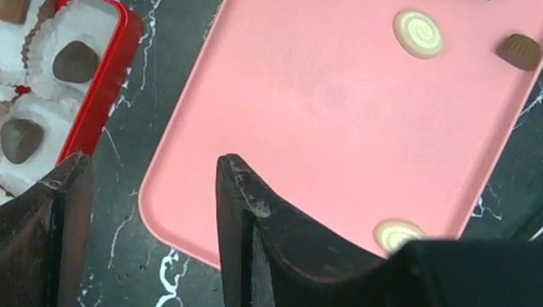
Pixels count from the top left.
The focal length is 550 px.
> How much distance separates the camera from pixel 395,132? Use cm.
Relative to the camera, pixel 395,132 sits at a depth of 41.5 cm.
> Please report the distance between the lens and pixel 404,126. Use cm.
Relative to the camera, pixel 404,126 sits at a depth of 41.5 cm.
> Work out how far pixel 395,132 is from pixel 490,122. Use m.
Taking depth into account, pixel 395,132 and pixel 490,122 are 0.066 m apart.
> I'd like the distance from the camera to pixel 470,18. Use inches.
Pixel 470,18 appears at a camera distance of 16.0 in.
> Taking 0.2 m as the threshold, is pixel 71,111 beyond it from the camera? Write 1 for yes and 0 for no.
1
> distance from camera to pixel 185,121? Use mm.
Pixel 185,121 sits 407 mm from the camera.
